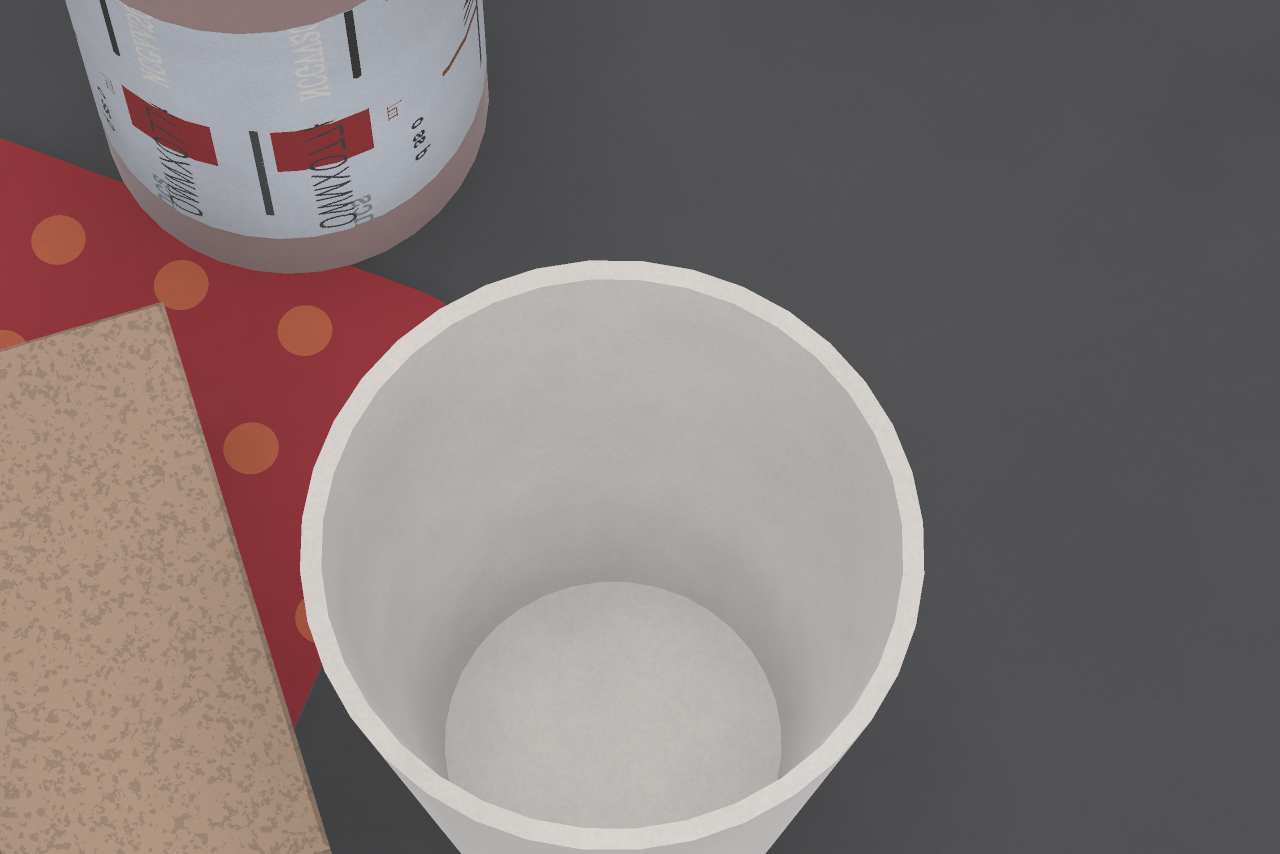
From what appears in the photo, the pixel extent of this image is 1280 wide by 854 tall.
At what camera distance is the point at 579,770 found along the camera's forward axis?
2.031ft

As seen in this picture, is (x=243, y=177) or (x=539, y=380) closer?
(x=539, y=380)

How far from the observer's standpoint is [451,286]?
654mm

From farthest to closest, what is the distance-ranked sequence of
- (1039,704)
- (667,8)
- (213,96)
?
(667,8) > (1039,704) > (213,96)

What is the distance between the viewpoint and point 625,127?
66.5cm

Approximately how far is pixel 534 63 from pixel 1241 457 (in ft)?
0.468

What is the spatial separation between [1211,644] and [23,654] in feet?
0.651

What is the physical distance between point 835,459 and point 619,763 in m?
0.088

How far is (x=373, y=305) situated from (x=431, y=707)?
0.079 meters

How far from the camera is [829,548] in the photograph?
1.876 feet

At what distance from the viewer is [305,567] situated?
0.529 metres

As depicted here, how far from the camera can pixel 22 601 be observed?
1.891 feet

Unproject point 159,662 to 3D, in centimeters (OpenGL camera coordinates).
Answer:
(-7.3, -3.6, -57.3)

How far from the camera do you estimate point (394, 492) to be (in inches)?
22.11

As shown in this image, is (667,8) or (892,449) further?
(667,8)

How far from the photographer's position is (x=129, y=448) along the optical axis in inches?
23.06

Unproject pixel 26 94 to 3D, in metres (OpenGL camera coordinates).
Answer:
(-0.109, 0.059, -0.667)
